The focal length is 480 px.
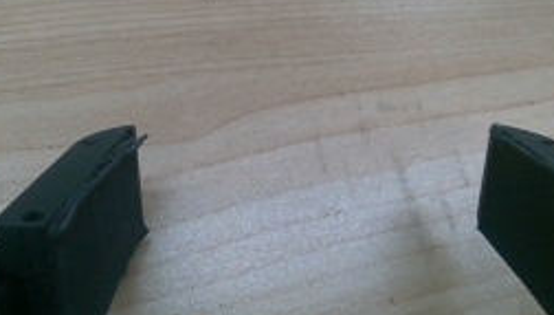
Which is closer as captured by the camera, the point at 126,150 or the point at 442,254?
the point at 126,150

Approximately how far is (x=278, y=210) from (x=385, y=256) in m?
0.03

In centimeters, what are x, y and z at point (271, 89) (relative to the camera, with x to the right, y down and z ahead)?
(-0.2, -1.8, 12.5)

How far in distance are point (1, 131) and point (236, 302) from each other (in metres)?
0.07

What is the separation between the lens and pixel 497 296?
0.365ft

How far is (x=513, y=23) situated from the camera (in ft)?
0.48

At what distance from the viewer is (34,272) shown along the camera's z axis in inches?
2.47

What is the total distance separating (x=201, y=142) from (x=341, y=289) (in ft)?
0.15

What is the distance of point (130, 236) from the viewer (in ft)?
0.30

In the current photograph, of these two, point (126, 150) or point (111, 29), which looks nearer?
point (126, 150)

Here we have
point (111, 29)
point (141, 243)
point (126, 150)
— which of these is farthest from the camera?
point (111, 29)

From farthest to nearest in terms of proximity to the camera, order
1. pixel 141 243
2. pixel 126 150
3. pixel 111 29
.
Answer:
1. pixel 111 29
2. pixel 141 243
3. pixel 126 150

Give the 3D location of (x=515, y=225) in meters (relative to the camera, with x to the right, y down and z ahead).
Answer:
(0.043, 0.012, 0.088)

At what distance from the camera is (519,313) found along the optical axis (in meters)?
0.11

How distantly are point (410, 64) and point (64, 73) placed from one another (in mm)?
93

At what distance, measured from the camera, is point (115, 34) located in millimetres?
126

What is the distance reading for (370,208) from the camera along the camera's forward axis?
0.12 metres

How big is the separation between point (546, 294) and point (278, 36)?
0.09 m

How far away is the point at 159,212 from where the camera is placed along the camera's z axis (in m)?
0.11

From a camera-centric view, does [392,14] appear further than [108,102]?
Yes

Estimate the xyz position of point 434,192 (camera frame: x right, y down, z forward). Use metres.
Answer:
(0.039, 0.009, 0.120)

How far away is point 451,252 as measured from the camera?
0.374ft

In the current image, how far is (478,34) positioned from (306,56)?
0.05 meters
